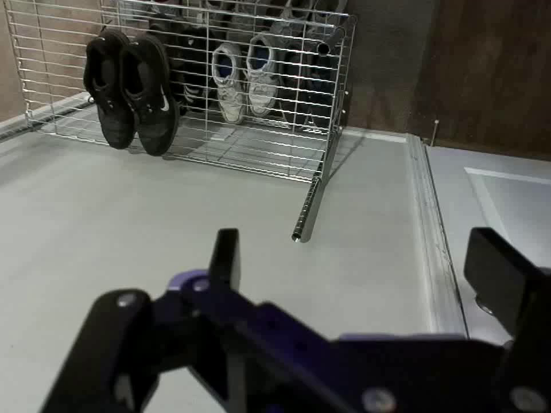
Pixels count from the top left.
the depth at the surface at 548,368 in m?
0.077 metres
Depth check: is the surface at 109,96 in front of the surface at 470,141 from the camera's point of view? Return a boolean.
true
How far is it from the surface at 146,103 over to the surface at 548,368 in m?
1.118 metres
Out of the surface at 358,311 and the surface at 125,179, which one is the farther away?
the surface at 125,179
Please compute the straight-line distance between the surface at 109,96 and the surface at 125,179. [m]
0.214 metres
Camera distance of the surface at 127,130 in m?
1.135 metres
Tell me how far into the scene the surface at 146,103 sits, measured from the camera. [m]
1.085 metres
